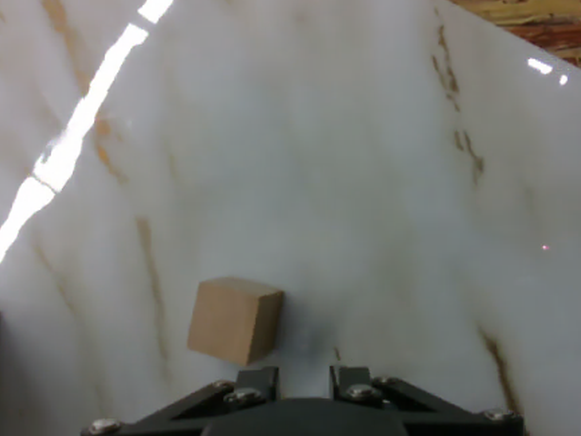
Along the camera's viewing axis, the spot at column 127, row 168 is 0.319 metres out.
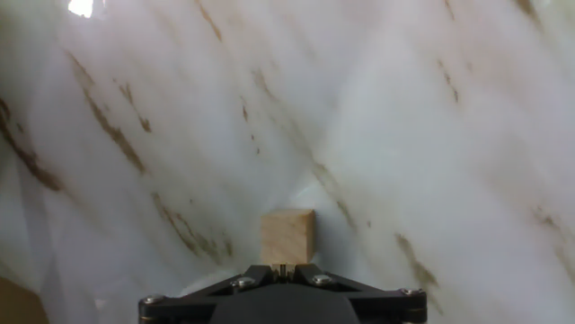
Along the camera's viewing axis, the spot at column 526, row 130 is 0.231 metres out.
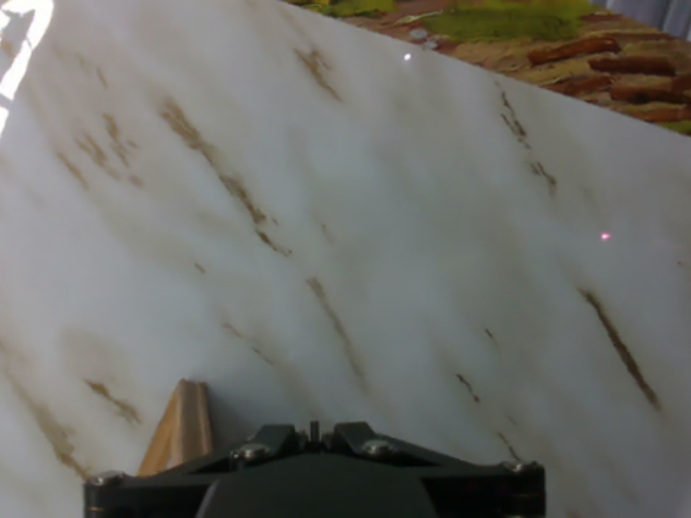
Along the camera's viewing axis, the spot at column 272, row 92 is 0.426 metres out.
